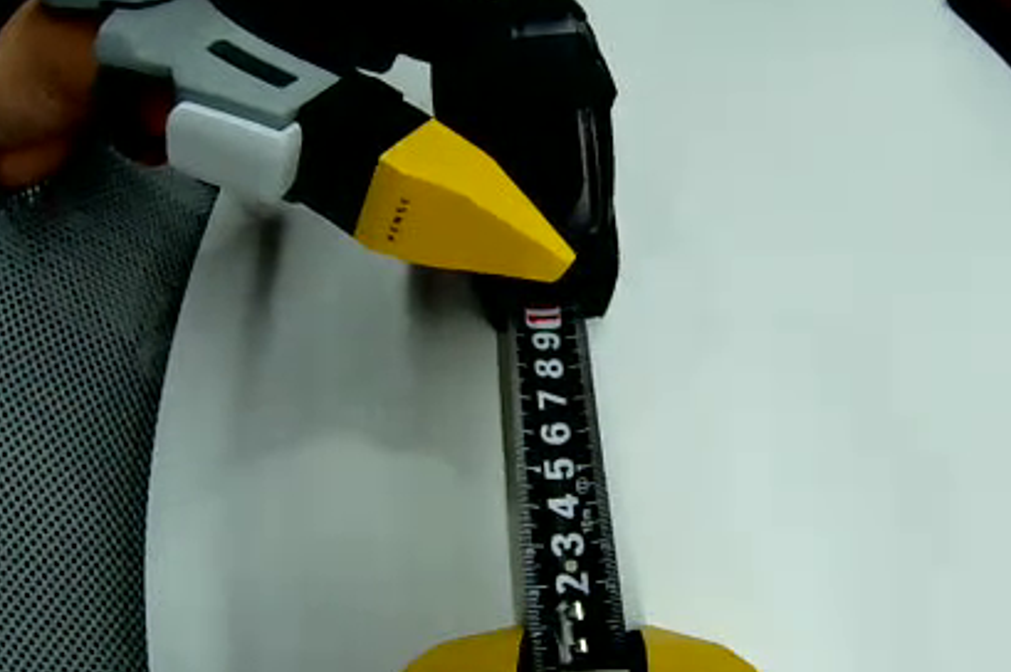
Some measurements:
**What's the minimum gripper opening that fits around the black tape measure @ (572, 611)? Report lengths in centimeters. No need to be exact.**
Approximately 2 centimeters.

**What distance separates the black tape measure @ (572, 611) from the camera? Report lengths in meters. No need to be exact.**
It's roughly 0.11 meters from the lens.

